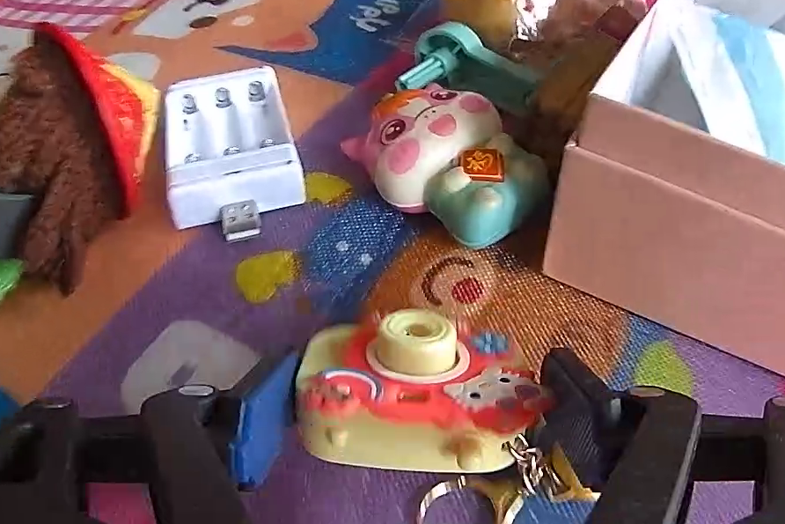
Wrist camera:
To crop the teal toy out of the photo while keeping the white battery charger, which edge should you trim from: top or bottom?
Top.
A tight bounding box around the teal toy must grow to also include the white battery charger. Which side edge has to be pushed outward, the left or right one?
Left.
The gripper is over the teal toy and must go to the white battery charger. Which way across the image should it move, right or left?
Left.
